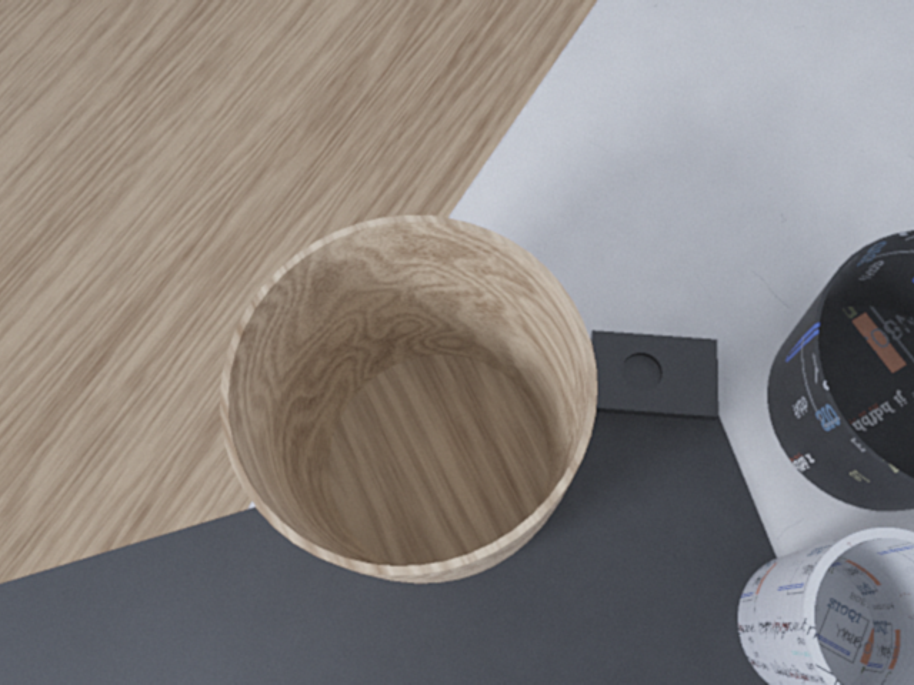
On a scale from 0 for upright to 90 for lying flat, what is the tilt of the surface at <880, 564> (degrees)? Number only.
2
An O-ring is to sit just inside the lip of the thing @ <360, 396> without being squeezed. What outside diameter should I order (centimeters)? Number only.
12.6
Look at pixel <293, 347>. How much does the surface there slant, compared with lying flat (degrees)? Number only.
89
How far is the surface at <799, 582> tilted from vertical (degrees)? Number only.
0
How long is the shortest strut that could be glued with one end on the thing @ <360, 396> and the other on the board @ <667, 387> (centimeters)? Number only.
2.2
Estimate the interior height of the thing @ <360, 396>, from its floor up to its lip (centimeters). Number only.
13.8
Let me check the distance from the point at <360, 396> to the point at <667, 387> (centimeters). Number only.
16.2
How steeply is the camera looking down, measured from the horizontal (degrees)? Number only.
70
